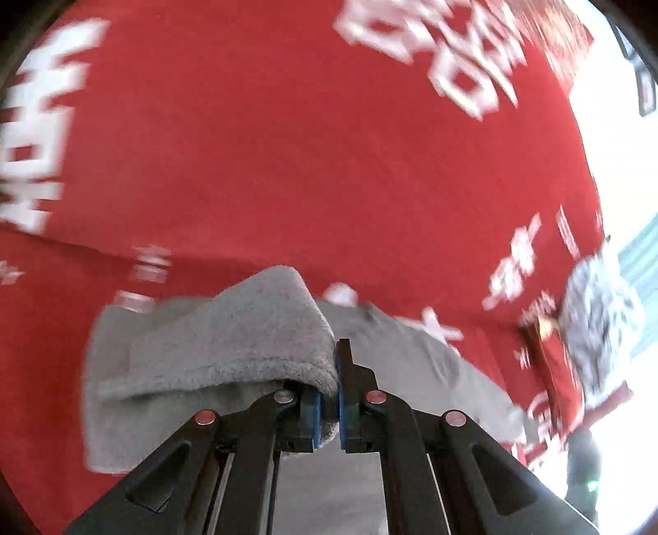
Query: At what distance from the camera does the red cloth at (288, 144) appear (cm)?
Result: 19.5
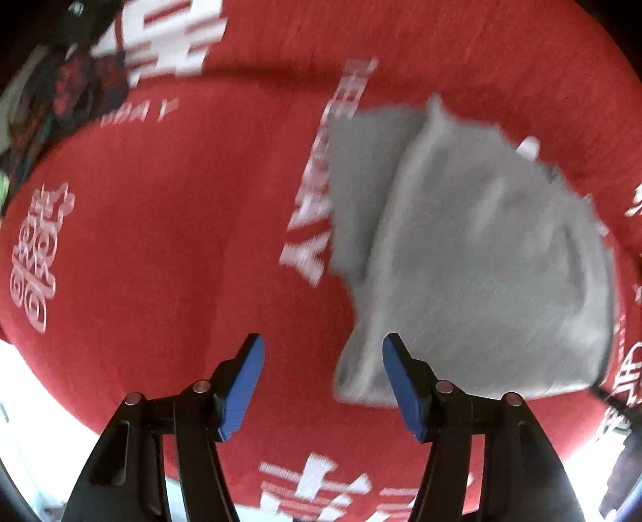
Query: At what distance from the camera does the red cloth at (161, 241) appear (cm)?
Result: 19.0
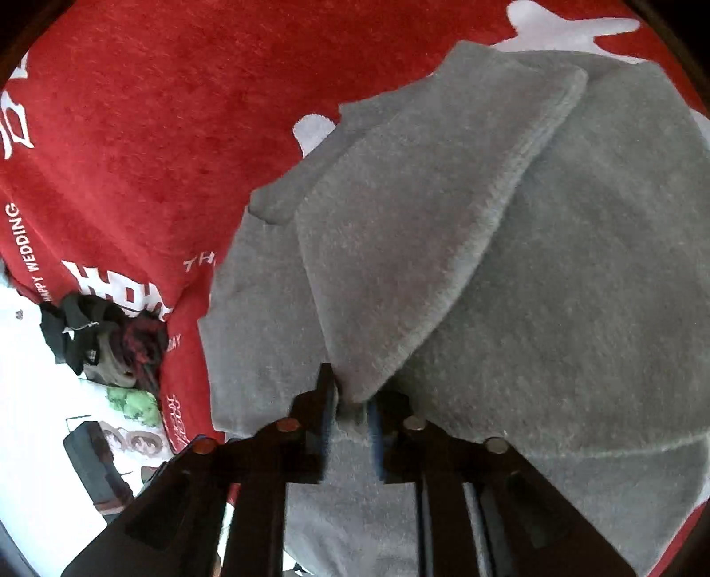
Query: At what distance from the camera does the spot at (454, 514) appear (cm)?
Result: 4.6
